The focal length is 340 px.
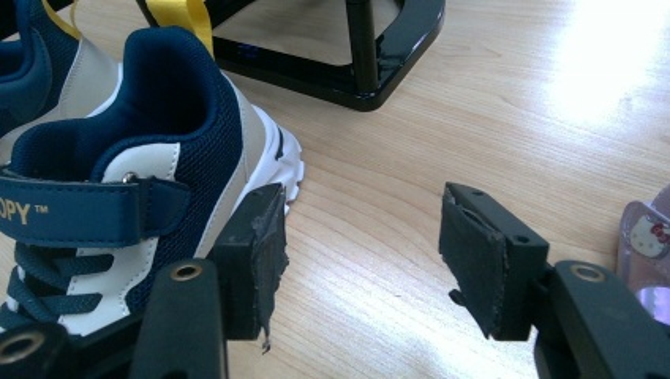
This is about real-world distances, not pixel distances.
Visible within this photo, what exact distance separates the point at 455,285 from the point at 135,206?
0.143 m

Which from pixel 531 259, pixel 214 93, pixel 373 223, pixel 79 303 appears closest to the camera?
pixel 531 259

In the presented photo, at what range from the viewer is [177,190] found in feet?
0.434

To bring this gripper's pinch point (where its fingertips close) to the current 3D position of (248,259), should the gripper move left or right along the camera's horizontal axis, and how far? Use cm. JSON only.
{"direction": "left", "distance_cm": 2.6}

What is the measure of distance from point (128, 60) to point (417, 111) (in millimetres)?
179

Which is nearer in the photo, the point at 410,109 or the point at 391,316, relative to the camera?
the point at 391,316

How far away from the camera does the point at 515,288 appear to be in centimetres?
7.2

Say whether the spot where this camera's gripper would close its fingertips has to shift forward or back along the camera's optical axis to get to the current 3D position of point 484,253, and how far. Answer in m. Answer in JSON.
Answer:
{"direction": "back", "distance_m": 0.035}

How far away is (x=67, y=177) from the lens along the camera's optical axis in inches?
5.80

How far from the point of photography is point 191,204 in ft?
0.457

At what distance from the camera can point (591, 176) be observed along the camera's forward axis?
19.4 centimetres

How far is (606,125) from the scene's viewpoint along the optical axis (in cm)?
21.4

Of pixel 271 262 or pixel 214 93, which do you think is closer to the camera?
pixel 271 262

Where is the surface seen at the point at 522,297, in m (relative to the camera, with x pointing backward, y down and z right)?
(-0.072, 0.023, 0.040)

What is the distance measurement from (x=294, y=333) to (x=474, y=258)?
112mm

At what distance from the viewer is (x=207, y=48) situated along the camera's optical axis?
0.167m

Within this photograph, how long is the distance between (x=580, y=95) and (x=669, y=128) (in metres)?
0.051

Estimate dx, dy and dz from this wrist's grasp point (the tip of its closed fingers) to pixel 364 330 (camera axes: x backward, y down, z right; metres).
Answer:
(-0.049, 0.060, 0.005)

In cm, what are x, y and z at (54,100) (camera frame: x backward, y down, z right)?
(-22.3, -5.8, -18.3)

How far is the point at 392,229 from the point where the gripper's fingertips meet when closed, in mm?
85

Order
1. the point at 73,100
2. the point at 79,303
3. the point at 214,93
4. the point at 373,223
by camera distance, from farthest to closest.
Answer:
the point at 73,100 → the point at 373,223 → the point at 214,93 → the point at 79,303

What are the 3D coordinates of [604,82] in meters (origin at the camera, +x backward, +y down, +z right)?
(-0.237, -0.074, 0.188)

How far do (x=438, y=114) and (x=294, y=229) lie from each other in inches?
5.11

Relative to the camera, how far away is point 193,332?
2.10 inches

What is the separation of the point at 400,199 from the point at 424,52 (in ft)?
0.501

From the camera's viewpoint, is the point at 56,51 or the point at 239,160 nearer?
the point at 239,160

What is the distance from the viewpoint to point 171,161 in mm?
129
